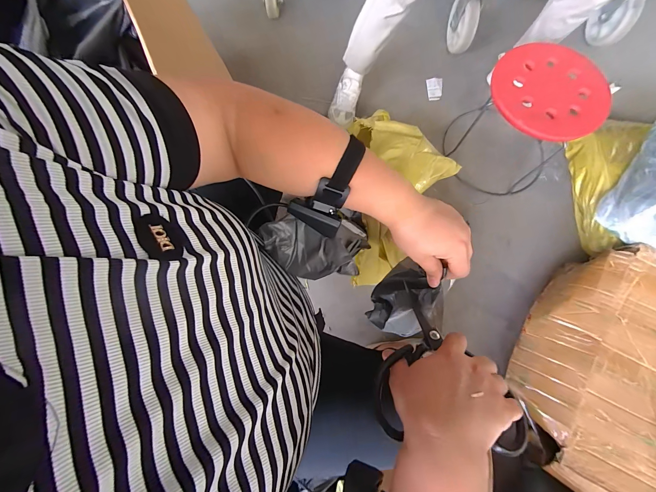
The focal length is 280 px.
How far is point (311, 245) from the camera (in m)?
0.370
